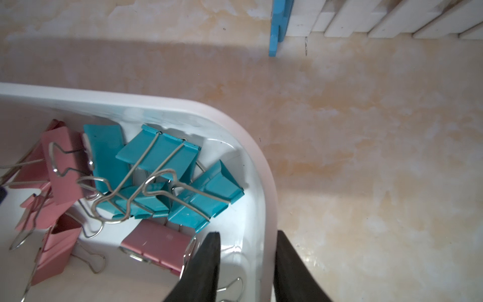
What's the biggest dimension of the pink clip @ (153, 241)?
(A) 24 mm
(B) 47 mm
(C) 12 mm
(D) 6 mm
(B) 47 mm
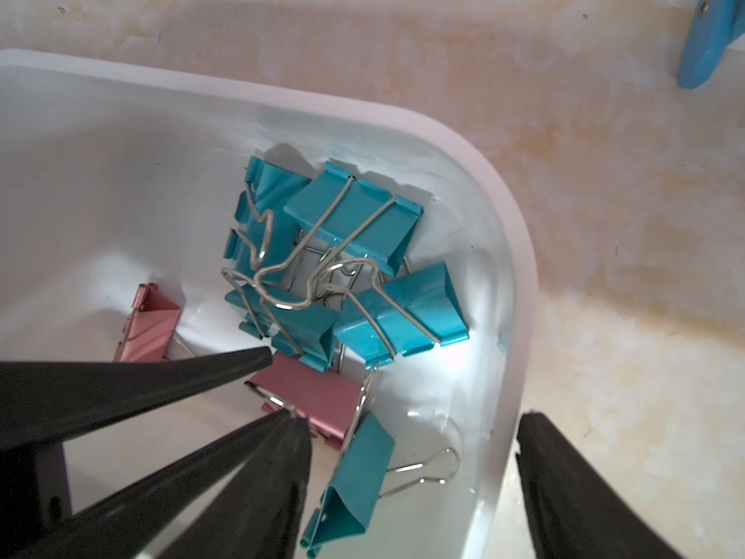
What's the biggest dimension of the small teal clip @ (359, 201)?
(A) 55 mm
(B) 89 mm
(A) 55 mm
